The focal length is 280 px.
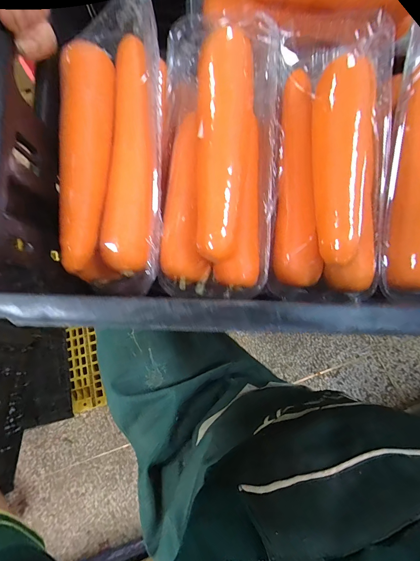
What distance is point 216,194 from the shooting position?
0.201m

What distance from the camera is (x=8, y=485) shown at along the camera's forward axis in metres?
0.715

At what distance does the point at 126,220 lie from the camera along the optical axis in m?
0.212

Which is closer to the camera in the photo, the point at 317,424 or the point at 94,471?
the point at 317,424

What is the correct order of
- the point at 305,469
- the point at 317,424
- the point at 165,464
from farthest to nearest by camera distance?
the point at 165,464
the point at 317,424
the point at 305,469

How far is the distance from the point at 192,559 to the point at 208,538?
0.078 feet

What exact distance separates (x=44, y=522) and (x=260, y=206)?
159.7cm

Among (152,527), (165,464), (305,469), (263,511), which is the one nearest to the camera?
(263,511)

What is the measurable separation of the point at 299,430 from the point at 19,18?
0.356 m

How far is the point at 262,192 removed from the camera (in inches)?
9.32

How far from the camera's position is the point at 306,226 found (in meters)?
0.225

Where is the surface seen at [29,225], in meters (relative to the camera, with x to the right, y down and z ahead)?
(-0.119, -0.037, 0.183)

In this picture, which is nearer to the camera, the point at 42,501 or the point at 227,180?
the point at 227,180

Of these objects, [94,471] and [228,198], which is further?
[94,471]

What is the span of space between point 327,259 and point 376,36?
0.190 metres

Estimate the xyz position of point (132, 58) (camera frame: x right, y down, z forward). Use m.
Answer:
(-0.059, -0.169, 0.211)

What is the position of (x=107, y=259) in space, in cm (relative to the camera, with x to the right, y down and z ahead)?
(-7.8, -1.6, 21.2)

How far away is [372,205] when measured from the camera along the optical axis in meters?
0.235

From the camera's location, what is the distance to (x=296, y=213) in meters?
0.233

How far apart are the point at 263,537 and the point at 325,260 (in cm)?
18.5

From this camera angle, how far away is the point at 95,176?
20.9 centimetres

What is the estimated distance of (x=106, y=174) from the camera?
21.1cm

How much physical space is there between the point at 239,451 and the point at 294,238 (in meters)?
0.198
